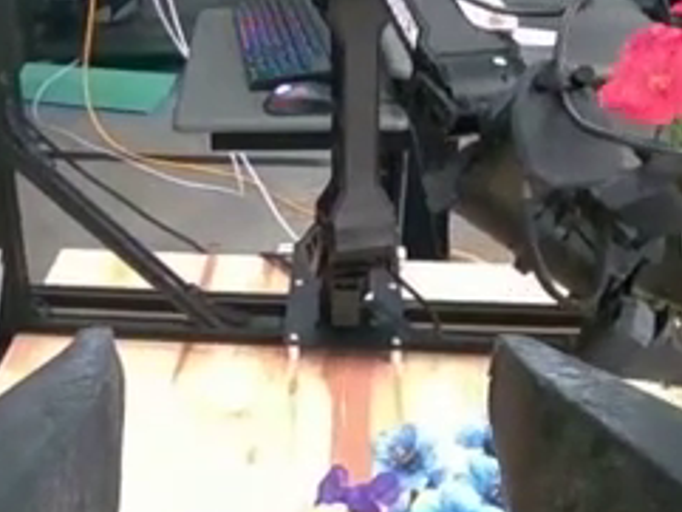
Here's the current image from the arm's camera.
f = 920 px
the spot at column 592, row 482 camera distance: 8.5 cm
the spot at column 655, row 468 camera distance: 7.6 cm
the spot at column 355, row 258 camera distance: 92.8 cm
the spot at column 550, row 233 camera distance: 58.6 cm
